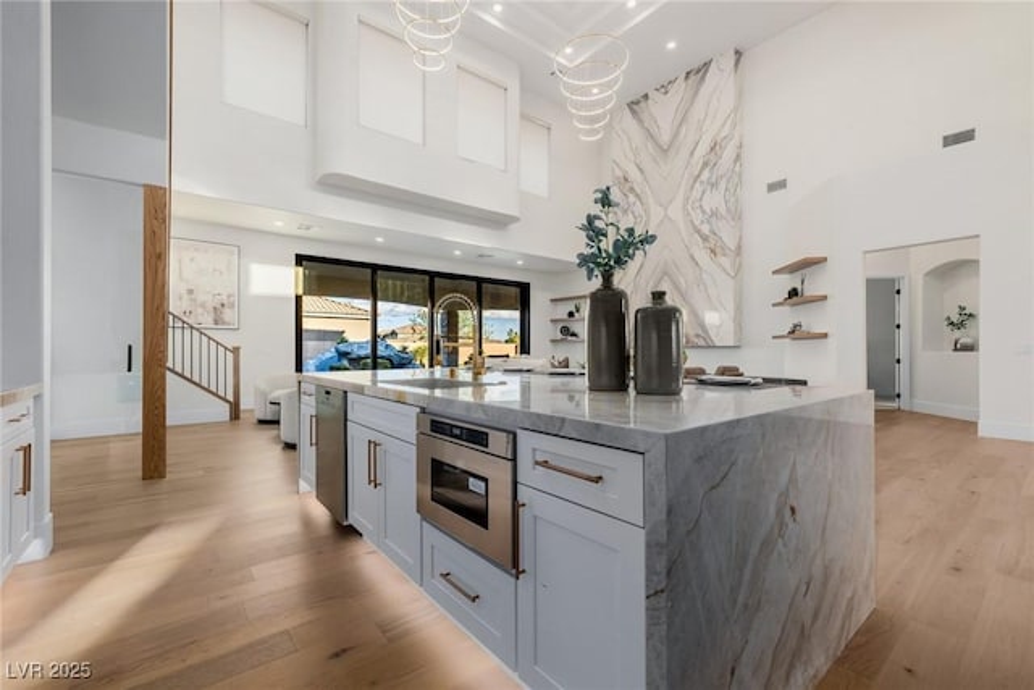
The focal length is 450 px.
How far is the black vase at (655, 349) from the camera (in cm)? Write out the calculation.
Opposite edges: (658, 290), (658, 395)
Actual size ≈ 33.7 cm
Size in the image = 395 − 290 = 105 px
Depth = focal length × actual size / size in the image = 450 × 33.7 / 105 = 144.4 cm
